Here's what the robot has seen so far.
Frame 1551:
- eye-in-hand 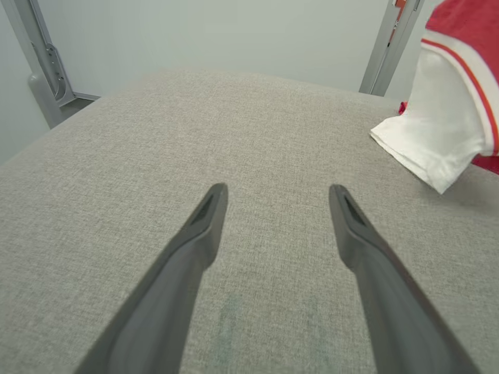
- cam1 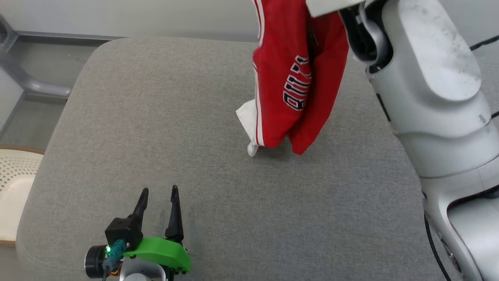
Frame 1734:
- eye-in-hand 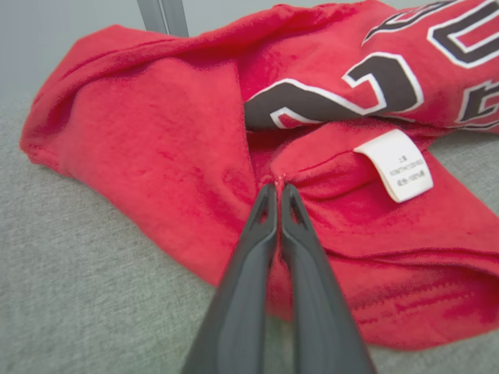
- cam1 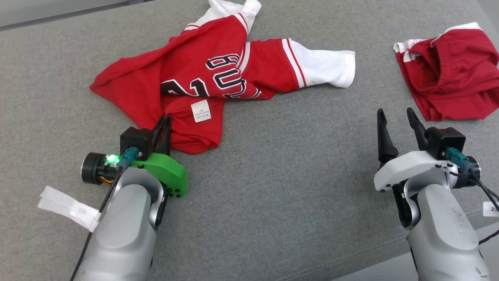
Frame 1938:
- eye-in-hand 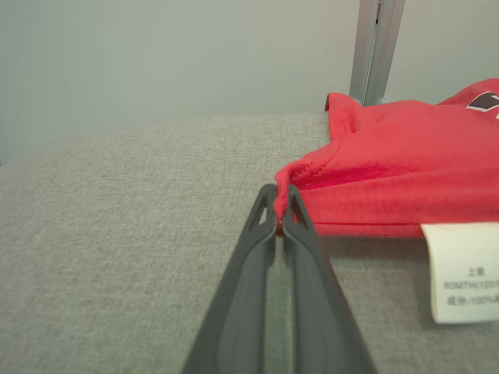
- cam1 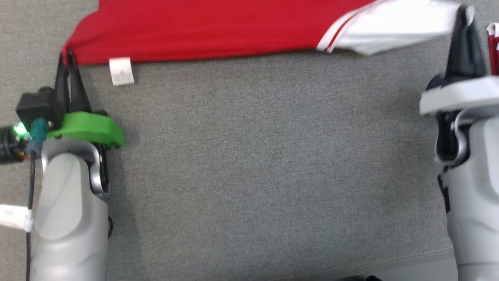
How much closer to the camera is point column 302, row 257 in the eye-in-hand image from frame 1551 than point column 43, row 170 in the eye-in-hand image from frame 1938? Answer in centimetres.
3.9

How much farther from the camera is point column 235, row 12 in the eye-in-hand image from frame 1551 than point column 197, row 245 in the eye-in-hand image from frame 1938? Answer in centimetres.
50.5

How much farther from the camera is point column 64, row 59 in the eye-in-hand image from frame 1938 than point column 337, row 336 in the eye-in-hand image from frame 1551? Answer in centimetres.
38.3

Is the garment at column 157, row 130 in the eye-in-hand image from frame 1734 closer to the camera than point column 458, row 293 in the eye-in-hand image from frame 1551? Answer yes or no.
Yes

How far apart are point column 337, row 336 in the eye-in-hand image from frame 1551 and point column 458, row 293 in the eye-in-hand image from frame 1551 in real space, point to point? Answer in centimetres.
9.1

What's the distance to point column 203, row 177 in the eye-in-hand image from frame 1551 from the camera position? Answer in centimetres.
22.1

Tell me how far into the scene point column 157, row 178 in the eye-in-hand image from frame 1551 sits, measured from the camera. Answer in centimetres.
22.0

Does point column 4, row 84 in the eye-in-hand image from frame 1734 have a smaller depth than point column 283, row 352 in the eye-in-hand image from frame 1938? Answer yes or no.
No

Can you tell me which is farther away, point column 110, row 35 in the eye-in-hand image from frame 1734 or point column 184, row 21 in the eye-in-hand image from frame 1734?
point column 184, row 21 in the eye-in-hand image from frame 1734

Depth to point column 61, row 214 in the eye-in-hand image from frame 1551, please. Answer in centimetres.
19.5

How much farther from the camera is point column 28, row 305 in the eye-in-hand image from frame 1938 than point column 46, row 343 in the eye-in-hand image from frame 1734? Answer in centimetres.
3.1

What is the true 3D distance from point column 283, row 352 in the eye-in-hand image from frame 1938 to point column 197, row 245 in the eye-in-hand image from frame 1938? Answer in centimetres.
6.1

